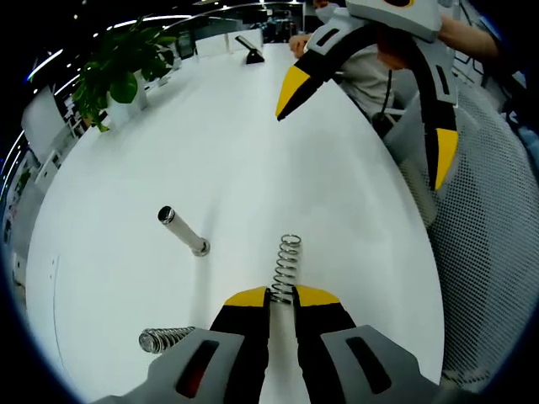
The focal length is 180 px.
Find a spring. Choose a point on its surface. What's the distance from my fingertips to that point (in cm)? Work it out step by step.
Where the fingertips would meet: pixel (281, 288), depth ≈ 11.6 cm
Spring: pixel (290, 241), depth ≈ 14.8 cm
Ahead = object depth − fingertip depth = 14.8 − 11.6 = 3.2 cm
Right of the fingertips ≈ 0.8 cm
Down from the fingertips ≈ -2.7 cm
Distance = √(ahead² + right² + down²) = √(3.2² + 0.8² + (-2.7)²) = 4.3 cm
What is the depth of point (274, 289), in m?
0.126
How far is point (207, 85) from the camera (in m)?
0.397
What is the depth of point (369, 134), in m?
0.234
